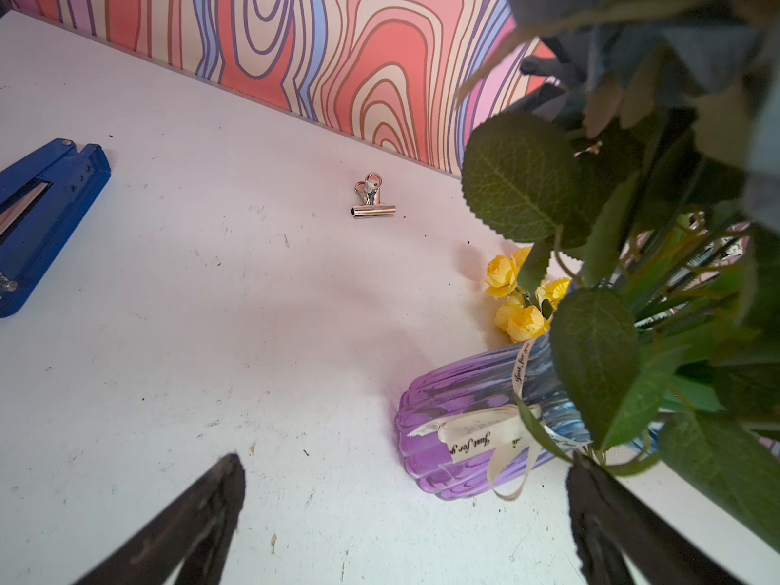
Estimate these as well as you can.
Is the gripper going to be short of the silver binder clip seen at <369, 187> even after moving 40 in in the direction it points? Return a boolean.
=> False
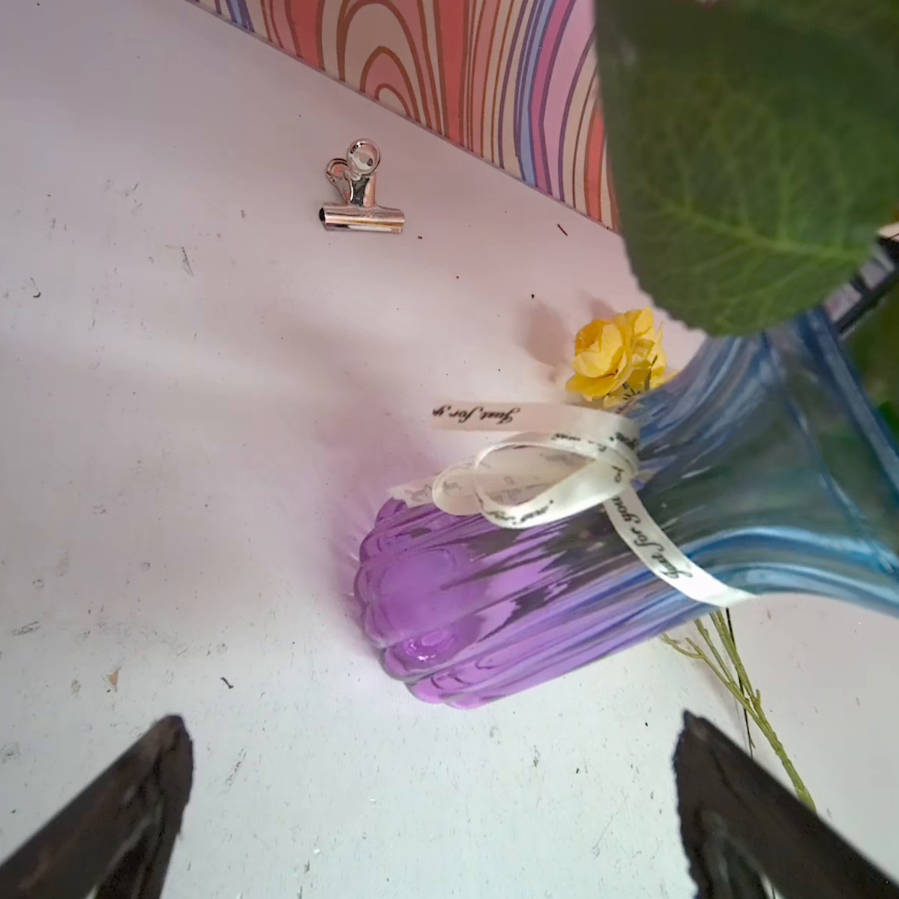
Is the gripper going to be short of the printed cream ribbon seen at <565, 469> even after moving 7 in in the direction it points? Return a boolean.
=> False
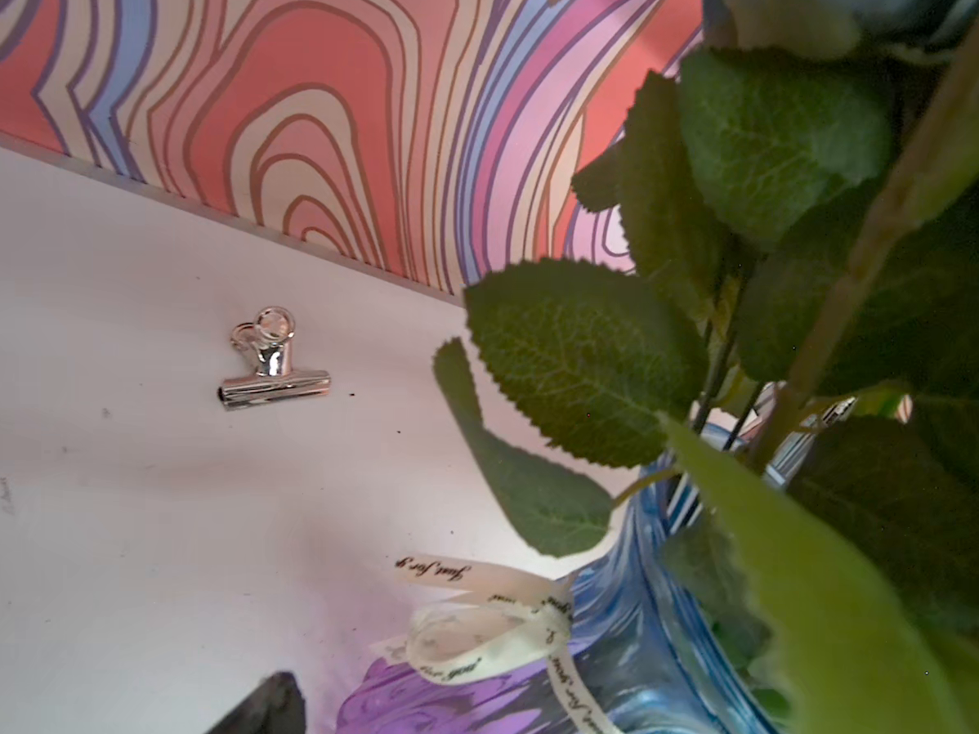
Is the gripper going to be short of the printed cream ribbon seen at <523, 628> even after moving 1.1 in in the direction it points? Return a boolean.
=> True
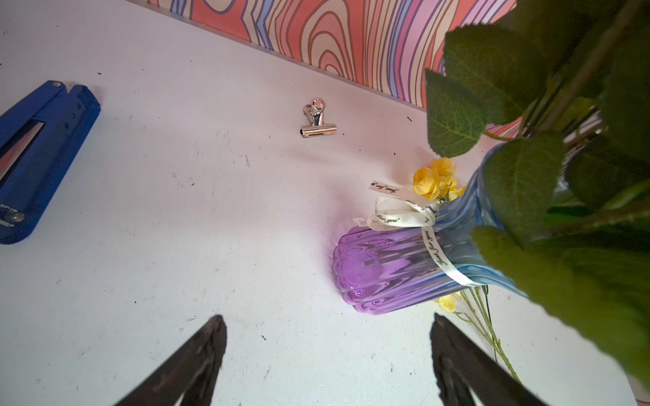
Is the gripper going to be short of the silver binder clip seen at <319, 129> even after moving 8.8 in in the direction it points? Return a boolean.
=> True
